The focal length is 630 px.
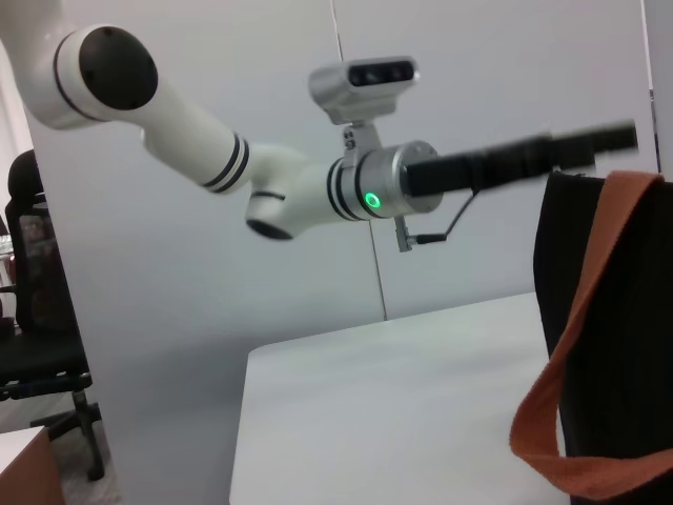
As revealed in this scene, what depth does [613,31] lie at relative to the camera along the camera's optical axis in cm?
85.7

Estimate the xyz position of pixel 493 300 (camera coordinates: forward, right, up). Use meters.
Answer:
(0.865, 0.203, -0.063)

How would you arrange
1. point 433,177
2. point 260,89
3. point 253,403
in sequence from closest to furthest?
point 433,177 < point 253,403 < point 260,89

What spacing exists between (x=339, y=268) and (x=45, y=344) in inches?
83.31

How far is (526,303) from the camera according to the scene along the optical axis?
82.8 centimetres

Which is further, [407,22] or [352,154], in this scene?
[407,22]

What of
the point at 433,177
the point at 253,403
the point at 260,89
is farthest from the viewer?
the point at 260,89

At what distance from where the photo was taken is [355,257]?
2.807ft

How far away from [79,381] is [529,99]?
2.11 m

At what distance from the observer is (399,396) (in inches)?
23.43

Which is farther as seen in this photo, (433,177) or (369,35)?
(369,35)

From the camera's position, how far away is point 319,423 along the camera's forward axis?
56.6 cm

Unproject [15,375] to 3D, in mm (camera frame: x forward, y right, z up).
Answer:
(2387, -1219, -450)

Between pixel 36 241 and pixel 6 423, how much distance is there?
0.87 metres

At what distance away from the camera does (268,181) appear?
56.9 cm

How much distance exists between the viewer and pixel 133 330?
32.98 inches

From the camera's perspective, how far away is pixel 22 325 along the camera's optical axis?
277.4cm

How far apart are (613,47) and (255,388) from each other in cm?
64.5

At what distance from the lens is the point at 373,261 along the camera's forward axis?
0.86 meters

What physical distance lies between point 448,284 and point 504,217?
0.390 feet

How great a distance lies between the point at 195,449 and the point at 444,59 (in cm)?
61.6

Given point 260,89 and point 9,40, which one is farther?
point 260,89

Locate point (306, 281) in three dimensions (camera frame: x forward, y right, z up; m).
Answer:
(0.853, -0.050, -0.037)
